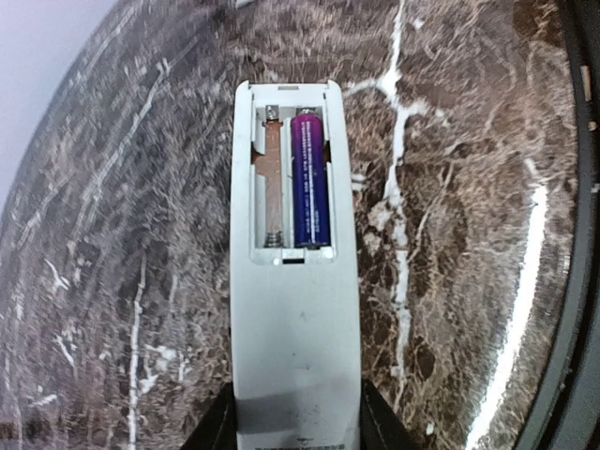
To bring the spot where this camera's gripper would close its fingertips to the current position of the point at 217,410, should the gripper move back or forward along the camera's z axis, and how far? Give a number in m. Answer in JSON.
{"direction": "back", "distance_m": 0.018}

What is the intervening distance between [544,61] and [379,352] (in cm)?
19.2

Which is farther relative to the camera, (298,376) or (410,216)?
(410,216)

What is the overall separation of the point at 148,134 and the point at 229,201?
122 mm

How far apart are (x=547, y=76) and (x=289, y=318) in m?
0.192

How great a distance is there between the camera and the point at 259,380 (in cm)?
8.0

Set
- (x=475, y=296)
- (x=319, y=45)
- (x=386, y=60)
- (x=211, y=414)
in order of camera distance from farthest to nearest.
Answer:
(x=319, y=45), (x=386, y=60), (x=475, y=296), (x=211, y=414)

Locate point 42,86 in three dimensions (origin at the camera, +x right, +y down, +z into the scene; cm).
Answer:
(-47.3, -26.4, 44.2)

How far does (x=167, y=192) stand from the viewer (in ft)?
0.718

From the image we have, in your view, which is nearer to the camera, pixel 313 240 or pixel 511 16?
pixel 313 240

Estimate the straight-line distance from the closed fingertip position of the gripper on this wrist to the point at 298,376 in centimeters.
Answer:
1.9

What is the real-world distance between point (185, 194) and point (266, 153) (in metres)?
0.131

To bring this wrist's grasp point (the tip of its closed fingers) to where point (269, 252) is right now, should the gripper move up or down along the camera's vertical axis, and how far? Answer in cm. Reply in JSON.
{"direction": "up", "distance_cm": 4.7}

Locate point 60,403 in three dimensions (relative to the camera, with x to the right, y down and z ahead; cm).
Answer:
(-21.7, 16.6, 21.5)

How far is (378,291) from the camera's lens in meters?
0.143

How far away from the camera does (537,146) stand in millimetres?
127

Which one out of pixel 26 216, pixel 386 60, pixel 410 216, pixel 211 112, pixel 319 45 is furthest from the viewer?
pixel 26 216

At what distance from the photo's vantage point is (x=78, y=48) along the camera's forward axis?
47.8 centimetres

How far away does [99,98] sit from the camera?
329 millimetres

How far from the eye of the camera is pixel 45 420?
0.221 m

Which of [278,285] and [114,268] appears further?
[114,268]

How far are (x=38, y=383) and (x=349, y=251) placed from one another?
0.357 metres

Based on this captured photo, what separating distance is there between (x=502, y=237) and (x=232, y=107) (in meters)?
0.189

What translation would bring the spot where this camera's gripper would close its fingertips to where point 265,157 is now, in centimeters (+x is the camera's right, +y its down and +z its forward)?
(-1.0, -7.5, 0.4)

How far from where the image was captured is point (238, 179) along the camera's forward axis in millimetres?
94

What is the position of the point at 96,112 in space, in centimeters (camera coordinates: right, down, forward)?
(-23.5, -13.6, 32.1)

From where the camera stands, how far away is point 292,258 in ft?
0.288
